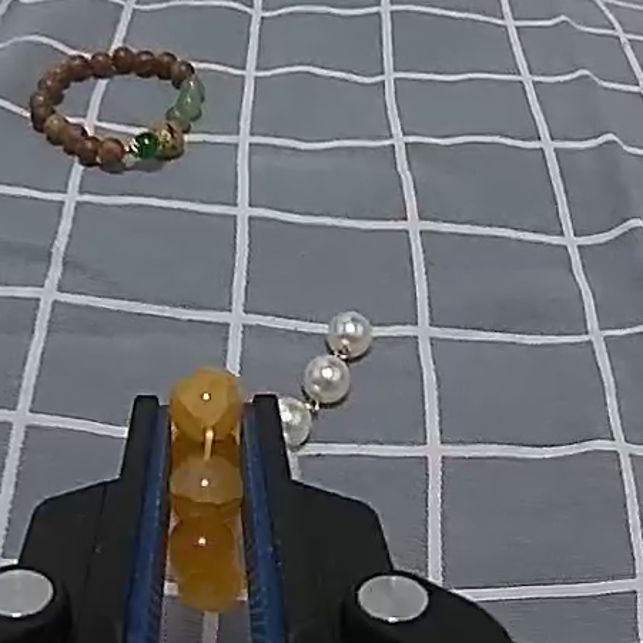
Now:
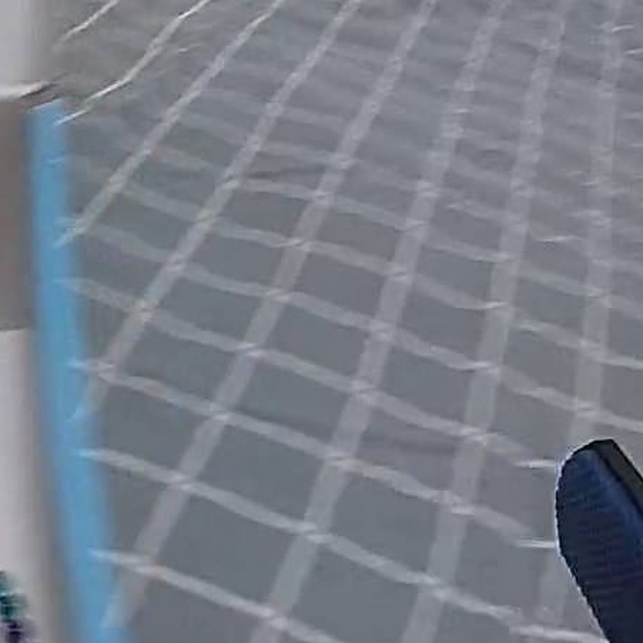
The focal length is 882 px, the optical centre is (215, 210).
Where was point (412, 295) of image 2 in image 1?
out of view
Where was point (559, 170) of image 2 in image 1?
out of view
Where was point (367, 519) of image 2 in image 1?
out of view
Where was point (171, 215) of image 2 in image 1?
out of view
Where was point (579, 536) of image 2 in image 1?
on the gripper
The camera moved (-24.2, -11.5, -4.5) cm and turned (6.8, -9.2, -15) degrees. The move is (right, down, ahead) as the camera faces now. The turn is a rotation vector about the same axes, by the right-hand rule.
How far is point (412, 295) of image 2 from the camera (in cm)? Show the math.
Same point in image 1: out of view, so can't triangulate
Estimated depth ≈ 39.8 cm
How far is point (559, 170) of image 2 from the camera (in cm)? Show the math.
Same point in image 1: out of view, so can't triangulate
Estimated depth ≈ 50.0 cm
